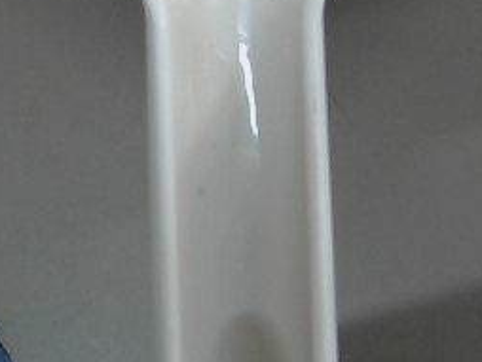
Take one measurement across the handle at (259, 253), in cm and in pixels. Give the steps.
Actual size ≈ 3.0 cm
Edge pixels: (156, 255), (331, 253)
Size in the image = √((331 - 156)² + (255 - 253)²) = 175 px
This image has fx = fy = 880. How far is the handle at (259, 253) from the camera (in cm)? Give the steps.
Depth = focal length · actual size / size in the image = 880 · 3.0 / 175 = 15.1 cm
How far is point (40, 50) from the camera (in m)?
0.235
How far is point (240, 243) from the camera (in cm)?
15.5
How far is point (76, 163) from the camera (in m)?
0.240
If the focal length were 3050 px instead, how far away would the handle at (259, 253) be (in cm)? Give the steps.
Depth = focal length · actual size / size in the image = 3050 · 3.0 / 175 = 52.3 cm
